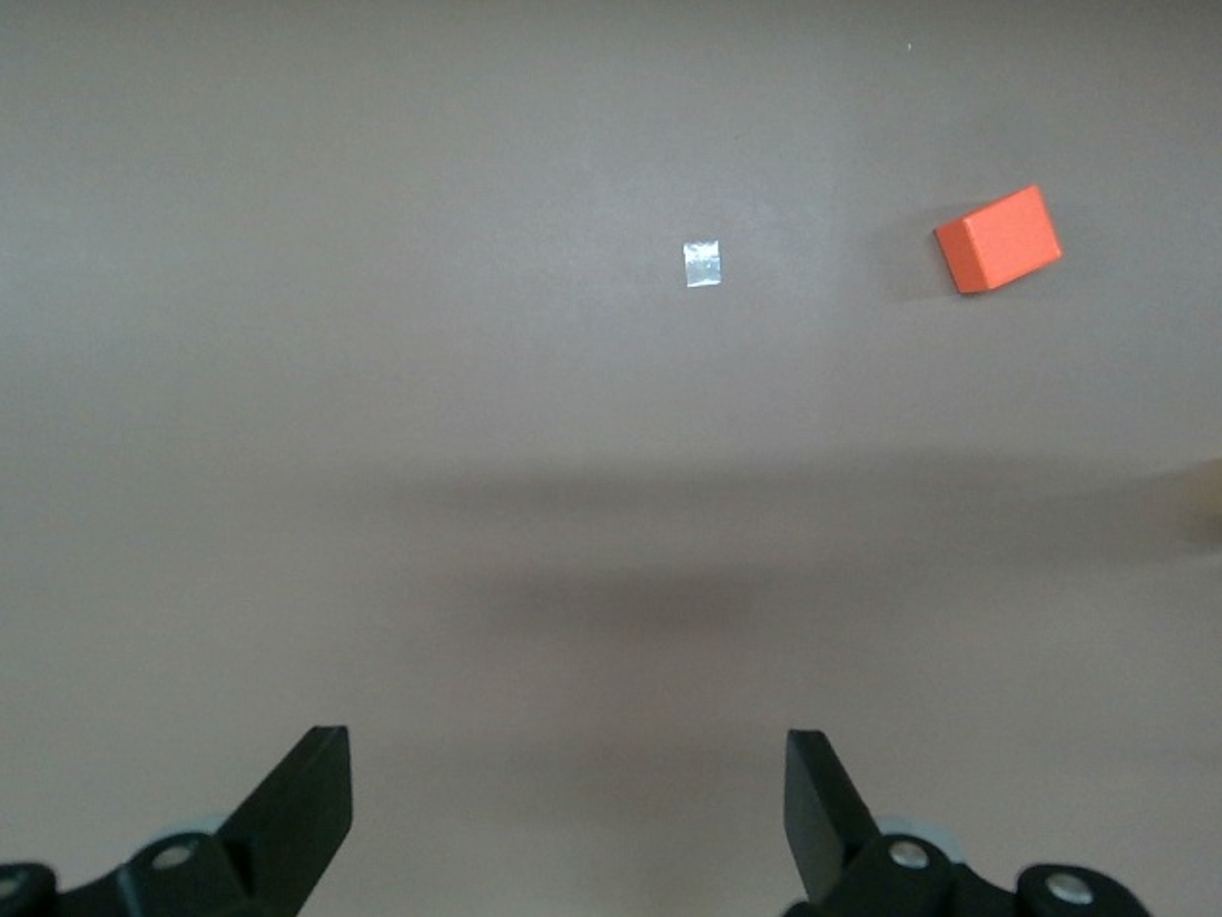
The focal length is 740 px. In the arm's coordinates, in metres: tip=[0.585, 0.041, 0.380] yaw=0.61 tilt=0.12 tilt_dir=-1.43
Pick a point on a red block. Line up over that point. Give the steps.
Red block: pixel (1003, 239)
Where the gripper would land: (631, 450)
Gap right in the picture ≈ 0.239 m
Gap up in the picture ≈ 0.141 m
Picture right, in the arm's axes = (cos(yaw), sin(yaw)) = (cos(0.61), sin(0.61)) = (0.820, 0.573)
Picture up, in the arm's axes = (-sin(yaw), cos(yaw)) = (-0.573, 0.820)
Move = gap right × picture right + gap up × picture up = 0.239 × (0.820, 0.573) + 0.141 × (-0.573, 0.820) = (0.115, 0.253) m
New position = tip + move = (0.585, 0.041) + (0.115, 0.253) = (0.700, 0.294) m
Length of the move = √(0.115² + 0.253²) = 0.278 m
Lined up before the move (within 0.02 m)? 0.278 ≥ 0.02, so no
